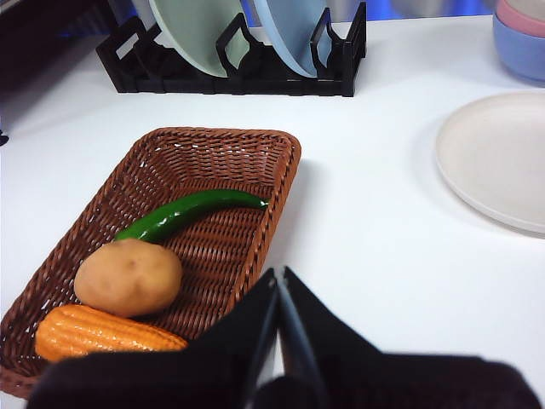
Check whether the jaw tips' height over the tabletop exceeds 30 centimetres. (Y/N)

N.

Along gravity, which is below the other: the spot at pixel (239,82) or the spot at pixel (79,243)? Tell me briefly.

The spot at pixel (239,82) is lower.

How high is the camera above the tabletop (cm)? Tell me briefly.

The camera is at 31.8 centimetres.

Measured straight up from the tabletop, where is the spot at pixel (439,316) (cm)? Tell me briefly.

It's 0.0 centimetres up.

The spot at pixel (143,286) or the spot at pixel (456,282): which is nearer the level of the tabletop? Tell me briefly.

The spot at pixel (456,282) is lower.

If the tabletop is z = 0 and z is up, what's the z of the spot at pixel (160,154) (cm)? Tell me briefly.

Its height is 4.7 centimetres.

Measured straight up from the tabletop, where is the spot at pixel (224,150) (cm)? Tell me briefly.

It's 4.9 centimetres up.

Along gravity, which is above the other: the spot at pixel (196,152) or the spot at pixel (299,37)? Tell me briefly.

It's the spot at pixel (299,37).

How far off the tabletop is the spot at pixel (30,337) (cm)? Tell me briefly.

It's 4.4 centimetres up.

